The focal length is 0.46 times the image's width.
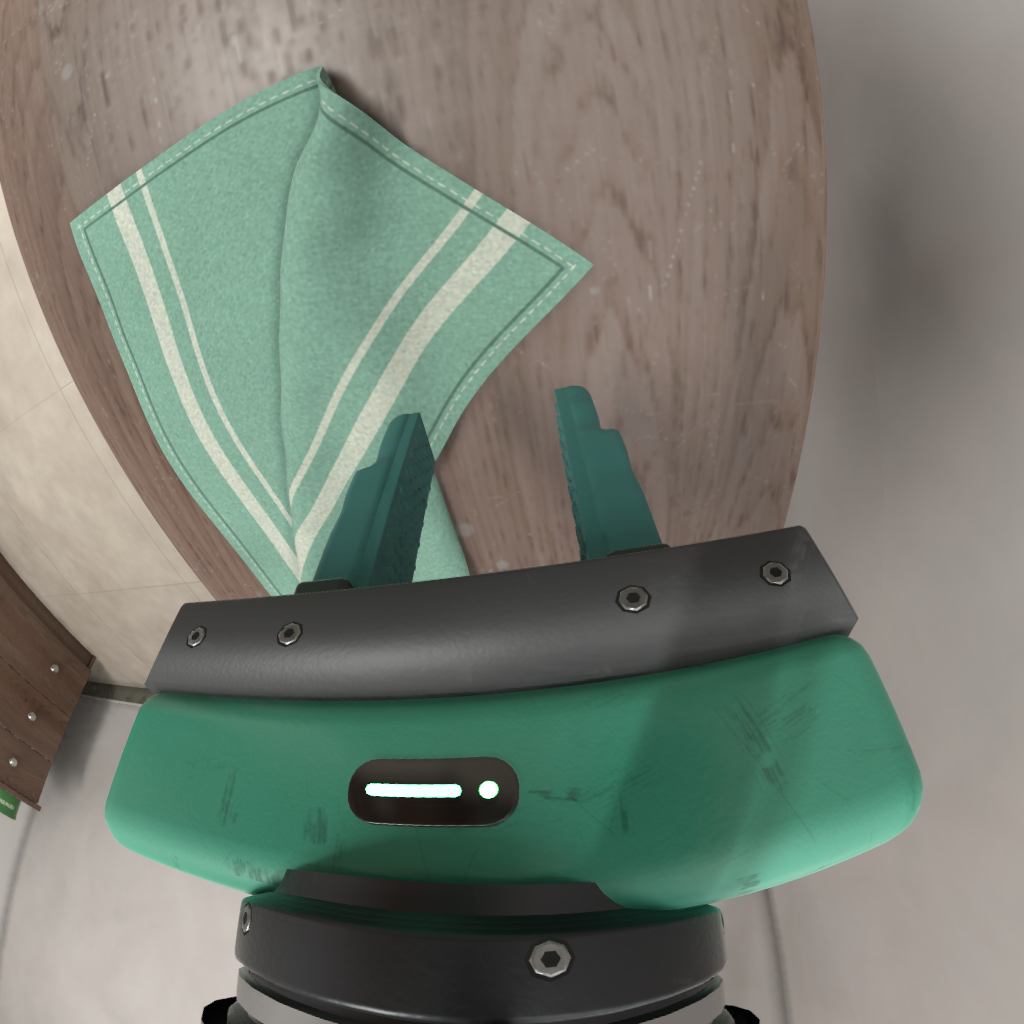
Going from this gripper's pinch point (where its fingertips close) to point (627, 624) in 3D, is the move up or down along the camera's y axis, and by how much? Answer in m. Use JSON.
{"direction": "down", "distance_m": 0.042}

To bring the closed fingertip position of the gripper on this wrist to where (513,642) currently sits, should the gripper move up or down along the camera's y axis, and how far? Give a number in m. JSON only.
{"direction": "down", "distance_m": 0.044}

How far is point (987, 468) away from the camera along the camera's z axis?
26.6 cm

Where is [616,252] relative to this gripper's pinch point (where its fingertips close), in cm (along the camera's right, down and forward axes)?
(4.8, -7.6, 1.6)

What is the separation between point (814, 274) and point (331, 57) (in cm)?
22.0

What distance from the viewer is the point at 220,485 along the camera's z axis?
234 mm

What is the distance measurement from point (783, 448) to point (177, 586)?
53.48 inches

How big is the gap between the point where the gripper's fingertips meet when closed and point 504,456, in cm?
7.9

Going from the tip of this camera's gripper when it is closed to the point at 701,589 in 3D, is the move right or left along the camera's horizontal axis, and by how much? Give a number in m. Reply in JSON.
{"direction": "right", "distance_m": 0.032}

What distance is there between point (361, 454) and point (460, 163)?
0.136m

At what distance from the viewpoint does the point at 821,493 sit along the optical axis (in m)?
0.592

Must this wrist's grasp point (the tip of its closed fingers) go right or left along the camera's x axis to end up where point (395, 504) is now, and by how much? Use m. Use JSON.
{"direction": "left", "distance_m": 0.022}

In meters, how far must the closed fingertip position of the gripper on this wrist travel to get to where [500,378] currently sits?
0.061

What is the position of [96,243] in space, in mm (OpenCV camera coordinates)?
(-199, -129, 138)

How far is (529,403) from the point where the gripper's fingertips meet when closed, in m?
0.066

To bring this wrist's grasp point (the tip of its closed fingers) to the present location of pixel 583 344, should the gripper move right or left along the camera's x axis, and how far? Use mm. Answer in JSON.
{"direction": "right", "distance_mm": 37}

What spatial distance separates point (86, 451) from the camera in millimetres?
767

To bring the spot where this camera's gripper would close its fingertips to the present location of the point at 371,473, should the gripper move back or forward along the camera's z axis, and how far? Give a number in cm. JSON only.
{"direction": "back", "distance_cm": 3.0}

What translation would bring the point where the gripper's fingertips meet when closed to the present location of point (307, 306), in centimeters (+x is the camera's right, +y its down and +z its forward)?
(-7.2, -5.1, 0.9)

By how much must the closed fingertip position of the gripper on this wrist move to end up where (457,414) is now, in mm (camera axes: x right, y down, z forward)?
(-18, -16, 59)
